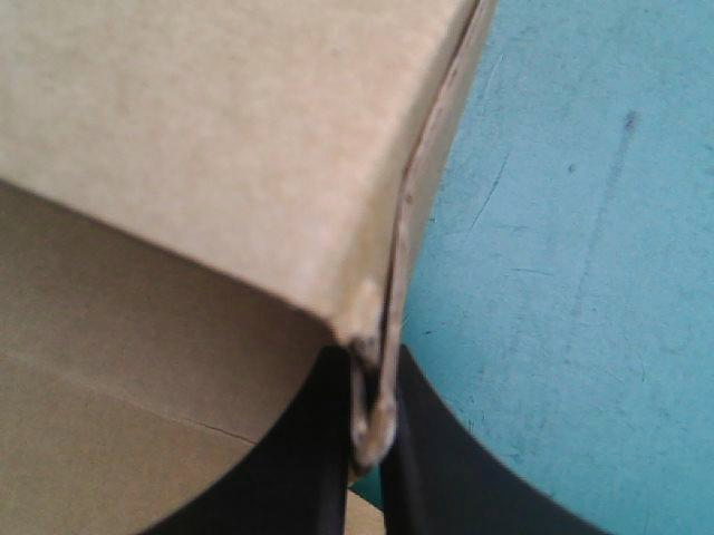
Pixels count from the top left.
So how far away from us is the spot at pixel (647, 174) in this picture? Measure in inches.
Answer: 10.8
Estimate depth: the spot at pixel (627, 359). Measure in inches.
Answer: 10.4
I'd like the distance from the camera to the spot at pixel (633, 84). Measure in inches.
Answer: 11.0
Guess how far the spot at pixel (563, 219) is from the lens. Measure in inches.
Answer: 10.7
